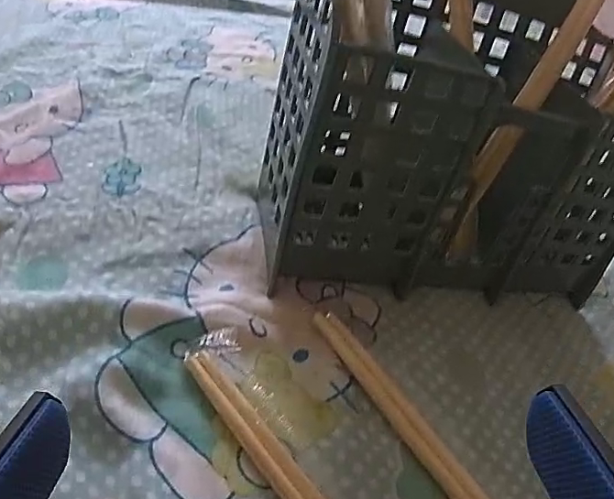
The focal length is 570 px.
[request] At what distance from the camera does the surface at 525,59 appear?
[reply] about 9.5 inches
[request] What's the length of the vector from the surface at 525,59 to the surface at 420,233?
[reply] about 4.0 inches
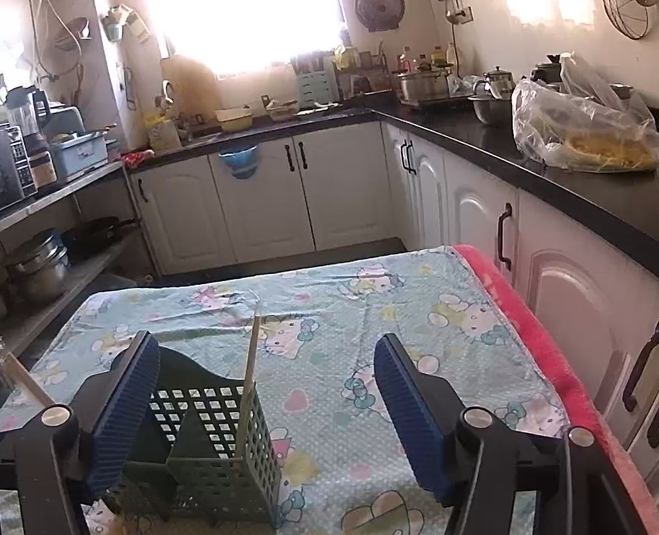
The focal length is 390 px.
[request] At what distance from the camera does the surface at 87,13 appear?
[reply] about 58.3 inches
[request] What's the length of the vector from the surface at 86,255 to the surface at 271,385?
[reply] about 55.7 inches
